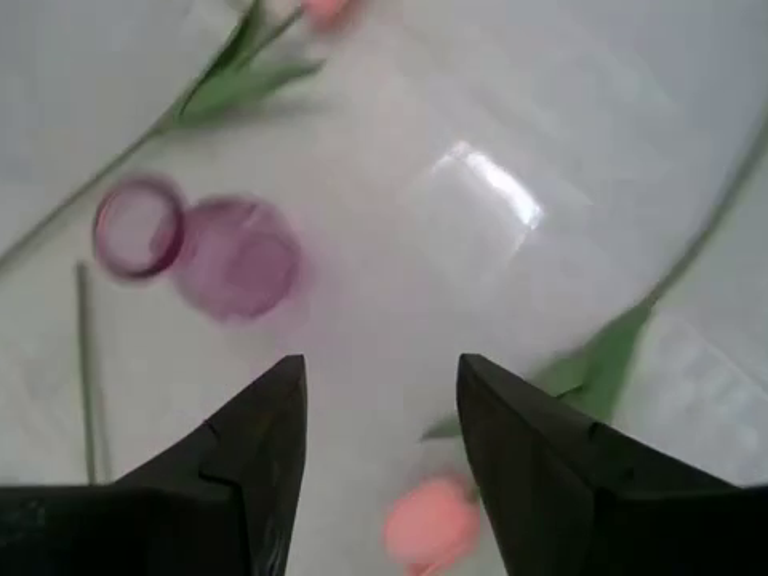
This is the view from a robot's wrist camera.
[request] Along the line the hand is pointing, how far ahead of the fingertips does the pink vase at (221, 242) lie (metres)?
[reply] 0.107
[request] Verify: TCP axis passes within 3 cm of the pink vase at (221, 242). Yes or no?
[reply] no
